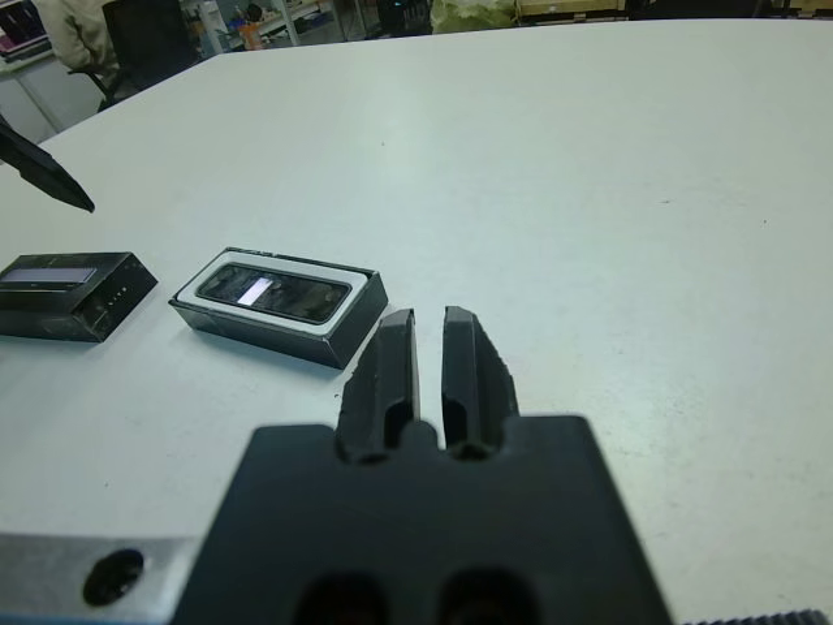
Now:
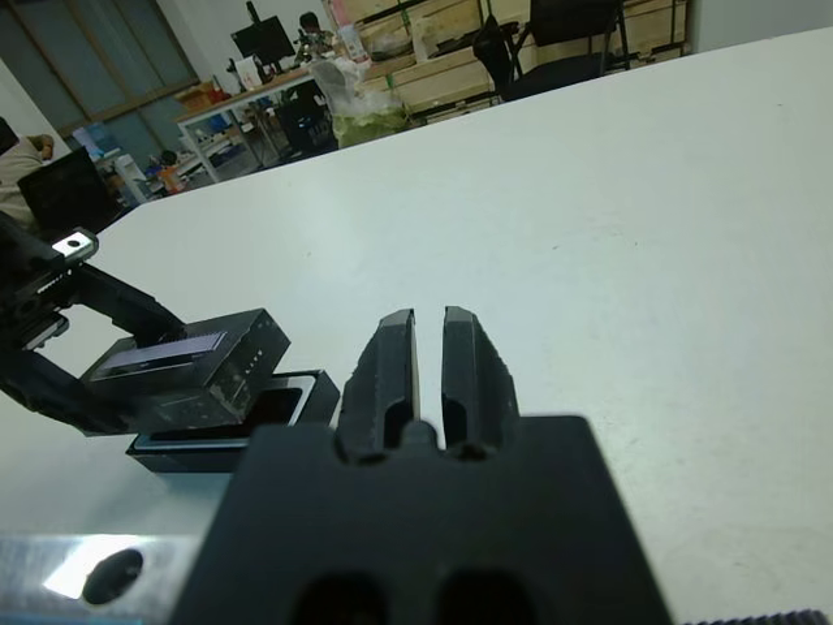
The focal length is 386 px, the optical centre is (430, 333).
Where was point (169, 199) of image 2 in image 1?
[242, 55]
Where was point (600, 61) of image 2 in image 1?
[755, 6]
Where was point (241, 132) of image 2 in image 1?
[332, 0]
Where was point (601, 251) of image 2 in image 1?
[720, 220]
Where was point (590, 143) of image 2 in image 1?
[736, 91]
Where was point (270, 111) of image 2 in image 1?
out of view
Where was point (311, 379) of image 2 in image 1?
[364, 278]
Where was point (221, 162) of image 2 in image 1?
[306, 29]
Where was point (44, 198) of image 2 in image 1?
[128, 28]
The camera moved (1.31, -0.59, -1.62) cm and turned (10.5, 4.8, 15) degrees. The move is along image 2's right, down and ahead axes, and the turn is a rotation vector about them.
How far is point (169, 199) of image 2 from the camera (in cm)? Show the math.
Same point in image 1: (242, 55)
Lens distortion: small
Without the rotation = (242, 55) rotated by (-10.5, -4.8, -15) degrees = (166, 196)
Disparity in x = 166 − 169 = -3 px, too small to triangulate
Depth by eye ≈ 76.9 cm
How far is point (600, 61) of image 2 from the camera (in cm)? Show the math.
Same point in image 1: (755, 6)
Lens distortion: too large to triangulate
Depth by eye ≈ 183.4 cm
